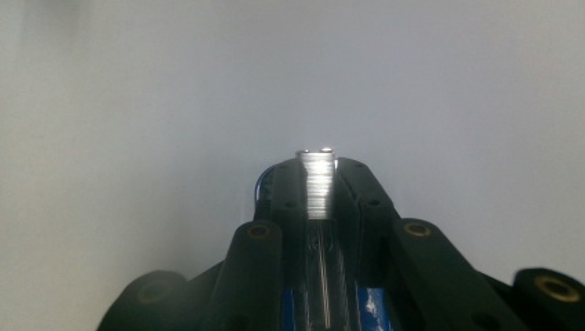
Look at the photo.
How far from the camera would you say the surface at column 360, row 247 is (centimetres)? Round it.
8 cm
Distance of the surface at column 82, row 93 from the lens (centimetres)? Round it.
18 cm
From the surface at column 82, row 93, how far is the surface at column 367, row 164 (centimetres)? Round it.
17 cm
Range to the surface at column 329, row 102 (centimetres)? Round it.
17 cm
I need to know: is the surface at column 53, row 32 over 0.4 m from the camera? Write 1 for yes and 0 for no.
0
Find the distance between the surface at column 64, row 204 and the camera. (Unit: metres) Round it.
0.16 m
